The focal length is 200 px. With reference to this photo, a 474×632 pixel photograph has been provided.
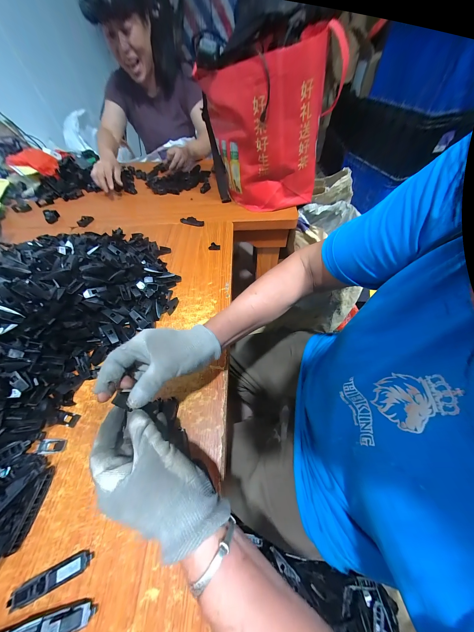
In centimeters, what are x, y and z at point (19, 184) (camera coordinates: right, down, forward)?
(-79.1, -47.7, 72.8)

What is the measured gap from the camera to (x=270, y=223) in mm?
626

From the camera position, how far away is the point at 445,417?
17.7 centimetres

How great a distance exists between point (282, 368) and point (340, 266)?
0.871 ft

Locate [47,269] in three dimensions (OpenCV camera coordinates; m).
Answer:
(-0.346, -0.085, 0.366)

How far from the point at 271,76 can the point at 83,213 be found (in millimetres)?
644

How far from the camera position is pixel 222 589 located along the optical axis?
0.148m

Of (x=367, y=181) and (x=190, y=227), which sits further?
(x=367, y=181)

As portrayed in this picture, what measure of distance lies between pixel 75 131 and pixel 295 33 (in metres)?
1.014

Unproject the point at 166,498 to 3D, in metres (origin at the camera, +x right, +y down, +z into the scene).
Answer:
(-0.060, 0.154, 0.170)

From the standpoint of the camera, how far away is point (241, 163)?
0.562 m

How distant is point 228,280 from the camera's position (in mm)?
478

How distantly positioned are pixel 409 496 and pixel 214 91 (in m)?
0.811

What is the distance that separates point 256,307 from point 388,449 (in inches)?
8.65

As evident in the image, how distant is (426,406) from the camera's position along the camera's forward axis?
0.193 meters

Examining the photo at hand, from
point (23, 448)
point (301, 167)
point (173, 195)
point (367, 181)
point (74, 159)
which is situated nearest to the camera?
point (23, 448)

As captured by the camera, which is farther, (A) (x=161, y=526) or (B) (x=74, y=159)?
(B) (x=74, y=159)

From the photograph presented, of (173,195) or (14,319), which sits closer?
(14,319)

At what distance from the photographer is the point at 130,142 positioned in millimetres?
1070

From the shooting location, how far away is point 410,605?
6.21 inches

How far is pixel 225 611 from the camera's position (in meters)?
0.144

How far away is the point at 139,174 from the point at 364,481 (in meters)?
1.090

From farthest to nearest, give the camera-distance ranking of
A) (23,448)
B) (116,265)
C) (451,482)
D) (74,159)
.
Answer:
(74,159), (116,265), (23,448), (451,482)
